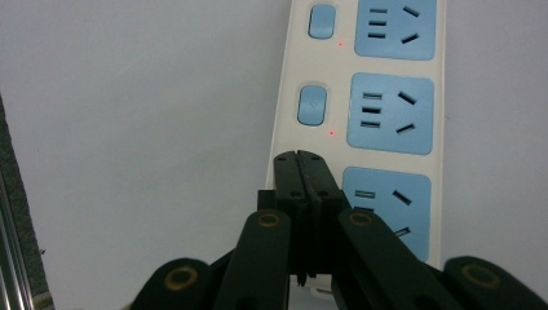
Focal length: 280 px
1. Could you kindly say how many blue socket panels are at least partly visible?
Three
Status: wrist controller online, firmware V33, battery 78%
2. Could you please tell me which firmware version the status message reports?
The status message reports firmware version V33.
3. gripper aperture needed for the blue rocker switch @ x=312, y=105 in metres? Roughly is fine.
0.01
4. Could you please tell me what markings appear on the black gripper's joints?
Brass-coloured rings
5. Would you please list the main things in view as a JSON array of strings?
["power strip", "robot gripper", "pale flat surface", "shiny metal strip"]
